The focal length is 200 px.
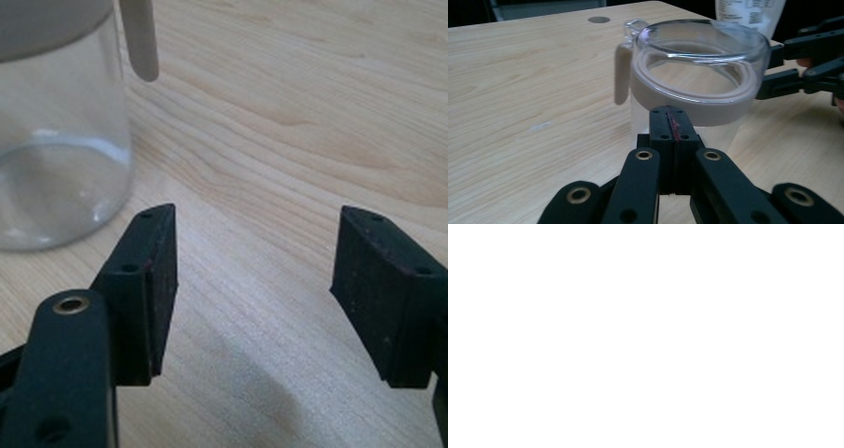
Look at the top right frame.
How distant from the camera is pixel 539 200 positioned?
0.150 metres

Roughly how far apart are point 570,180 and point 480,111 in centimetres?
14.0

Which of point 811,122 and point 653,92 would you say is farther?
point 811,122

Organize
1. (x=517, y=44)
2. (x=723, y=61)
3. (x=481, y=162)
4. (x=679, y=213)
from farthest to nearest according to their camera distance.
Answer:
(x=517, y=44)
(x=481, y=162)
(x=679, y=213)
(x=723, y=61)

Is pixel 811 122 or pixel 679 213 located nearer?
pixel 679 213

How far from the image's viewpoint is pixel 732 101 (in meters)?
0.120

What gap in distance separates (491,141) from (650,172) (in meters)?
0.191

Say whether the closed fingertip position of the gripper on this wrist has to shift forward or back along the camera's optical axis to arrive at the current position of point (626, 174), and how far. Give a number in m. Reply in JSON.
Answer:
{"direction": "back", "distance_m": 0.052}

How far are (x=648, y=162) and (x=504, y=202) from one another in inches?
5.51

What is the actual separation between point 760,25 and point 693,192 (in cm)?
29.0

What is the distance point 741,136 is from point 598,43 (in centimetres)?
28.2

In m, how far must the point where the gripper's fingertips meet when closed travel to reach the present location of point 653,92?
0.020

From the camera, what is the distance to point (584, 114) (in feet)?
0.730

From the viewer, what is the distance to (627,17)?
0.484 meters

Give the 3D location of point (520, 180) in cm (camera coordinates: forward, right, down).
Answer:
(16.0, -10.0, 5.5)

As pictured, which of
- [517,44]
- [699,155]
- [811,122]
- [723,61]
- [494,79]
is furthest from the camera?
[517,44]

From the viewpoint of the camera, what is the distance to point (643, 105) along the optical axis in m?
0.134

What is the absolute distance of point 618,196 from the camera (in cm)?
5.3

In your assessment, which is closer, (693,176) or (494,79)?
(693,176)

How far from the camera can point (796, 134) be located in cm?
22.0

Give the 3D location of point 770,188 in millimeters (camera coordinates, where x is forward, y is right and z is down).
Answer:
(168, 104, 64)

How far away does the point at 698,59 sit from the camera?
0.371ft

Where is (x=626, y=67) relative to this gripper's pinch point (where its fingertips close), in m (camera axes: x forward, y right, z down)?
(0.057, -0.026, -0.045)

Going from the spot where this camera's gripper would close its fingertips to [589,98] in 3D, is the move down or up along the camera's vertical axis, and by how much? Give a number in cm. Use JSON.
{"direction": "up", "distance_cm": 2.4}

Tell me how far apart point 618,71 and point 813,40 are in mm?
194

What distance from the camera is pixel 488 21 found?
1324mm

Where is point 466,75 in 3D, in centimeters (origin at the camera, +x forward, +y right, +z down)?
(26.3, -23.6, -4.9)
